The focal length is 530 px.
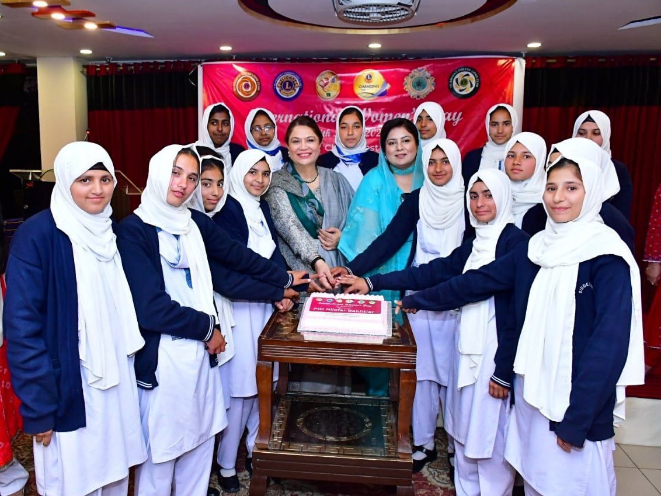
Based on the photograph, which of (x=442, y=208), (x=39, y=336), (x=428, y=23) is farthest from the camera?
(x=428, y=23)

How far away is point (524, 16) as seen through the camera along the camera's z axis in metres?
4.28

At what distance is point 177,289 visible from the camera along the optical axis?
203 centimetres

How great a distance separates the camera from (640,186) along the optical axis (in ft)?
19.6

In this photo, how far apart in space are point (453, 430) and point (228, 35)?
4194 millimetres

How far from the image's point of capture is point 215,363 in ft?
7.03

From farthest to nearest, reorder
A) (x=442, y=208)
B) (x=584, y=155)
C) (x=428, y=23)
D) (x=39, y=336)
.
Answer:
(x=428, y=23) → (x=442, y=208) → (x=584, y=155) → (x=39, y=336)

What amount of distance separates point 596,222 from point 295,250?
1.49 meters

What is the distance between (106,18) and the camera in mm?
4577

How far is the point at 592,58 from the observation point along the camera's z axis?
575cm

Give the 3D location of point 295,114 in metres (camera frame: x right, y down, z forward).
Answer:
(-0.37, -1.41, 5.60)

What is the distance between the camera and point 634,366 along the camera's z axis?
1.62m

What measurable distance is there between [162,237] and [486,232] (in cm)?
131

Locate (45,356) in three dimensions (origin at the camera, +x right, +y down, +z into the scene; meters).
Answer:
(-0.87, 0.33, 1.63)

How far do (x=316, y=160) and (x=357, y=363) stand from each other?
1755 millimetres

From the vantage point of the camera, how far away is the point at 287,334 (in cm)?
187

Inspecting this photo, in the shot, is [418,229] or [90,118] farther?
[90,118]

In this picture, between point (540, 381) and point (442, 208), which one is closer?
point (540, 381)

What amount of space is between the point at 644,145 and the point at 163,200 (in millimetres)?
5773

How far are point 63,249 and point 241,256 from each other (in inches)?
31.3

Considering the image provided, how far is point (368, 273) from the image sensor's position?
2.79 m

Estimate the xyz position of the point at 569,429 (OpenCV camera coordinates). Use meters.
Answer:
(0.73, 0.56, 1.63)
